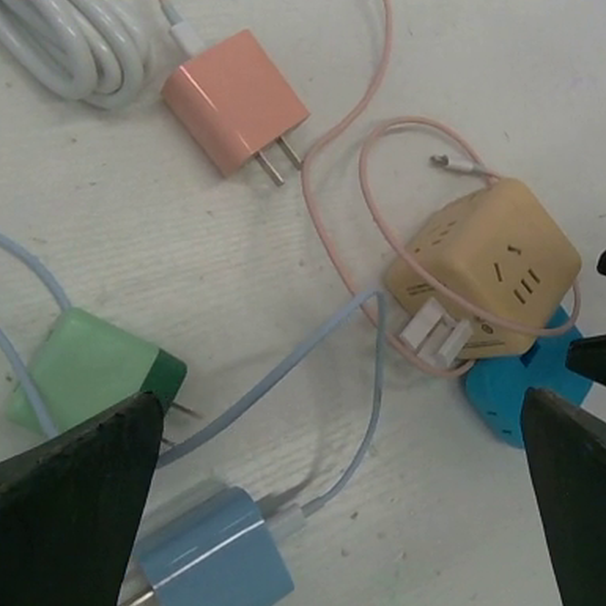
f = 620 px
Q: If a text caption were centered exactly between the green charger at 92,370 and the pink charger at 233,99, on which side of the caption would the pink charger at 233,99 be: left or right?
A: Right
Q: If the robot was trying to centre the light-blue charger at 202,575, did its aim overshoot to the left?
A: No
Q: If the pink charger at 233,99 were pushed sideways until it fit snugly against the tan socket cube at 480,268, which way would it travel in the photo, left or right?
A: Right
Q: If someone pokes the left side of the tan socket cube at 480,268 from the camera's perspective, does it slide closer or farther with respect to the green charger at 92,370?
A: Farther
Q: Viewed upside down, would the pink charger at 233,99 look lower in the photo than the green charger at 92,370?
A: Yes
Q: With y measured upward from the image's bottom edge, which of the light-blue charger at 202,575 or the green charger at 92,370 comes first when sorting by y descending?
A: The green charger
